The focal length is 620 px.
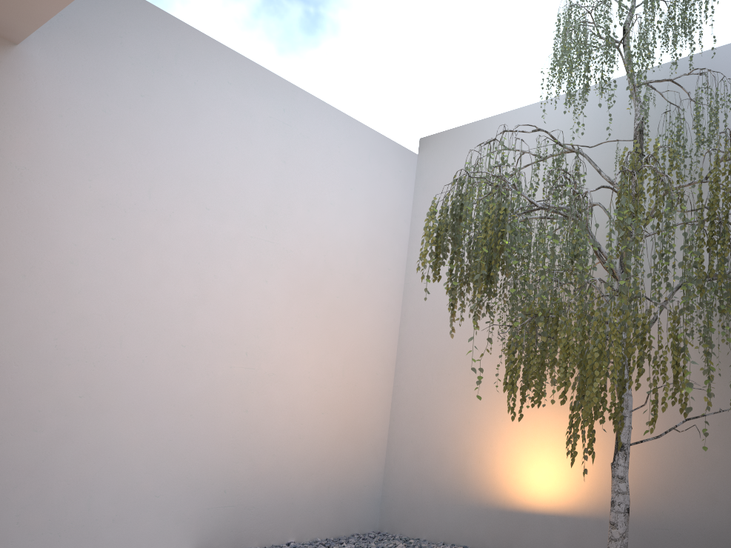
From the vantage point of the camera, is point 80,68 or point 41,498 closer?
point 41,498

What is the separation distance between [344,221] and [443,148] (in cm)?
113

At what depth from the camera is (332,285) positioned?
498cm

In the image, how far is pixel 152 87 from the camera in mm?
4289

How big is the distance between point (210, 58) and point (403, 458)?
3.14 metres

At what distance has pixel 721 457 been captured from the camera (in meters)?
3.13

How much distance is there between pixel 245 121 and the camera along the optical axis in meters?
4.67

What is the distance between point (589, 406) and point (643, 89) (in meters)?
2.83

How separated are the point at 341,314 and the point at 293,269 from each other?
0.52 meters

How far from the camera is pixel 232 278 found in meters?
4.47

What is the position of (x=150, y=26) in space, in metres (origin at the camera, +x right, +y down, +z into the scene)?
(-1.24, -1.46, 4.33)

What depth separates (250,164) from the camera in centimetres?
465

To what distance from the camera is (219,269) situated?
4.41m

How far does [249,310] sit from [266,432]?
83 cm

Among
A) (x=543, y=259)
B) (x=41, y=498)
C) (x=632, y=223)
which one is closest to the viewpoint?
(x=632, y=223)

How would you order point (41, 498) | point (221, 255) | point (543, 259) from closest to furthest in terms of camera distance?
point (543, 259) → point (41, 498) → point (221, 255)

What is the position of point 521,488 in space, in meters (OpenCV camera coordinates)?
(1.05, 1.47, 4.10)

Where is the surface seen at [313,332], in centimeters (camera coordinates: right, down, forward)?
(-36, 43, 482)

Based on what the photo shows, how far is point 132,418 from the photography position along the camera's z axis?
3.97 metres

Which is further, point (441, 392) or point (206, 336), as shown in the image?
point (441, 392)

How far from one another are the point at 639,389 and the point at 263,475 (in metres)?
2.55

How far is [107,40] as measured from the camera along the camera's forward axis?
13.6 feet

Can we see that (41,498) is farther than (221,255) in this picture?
No
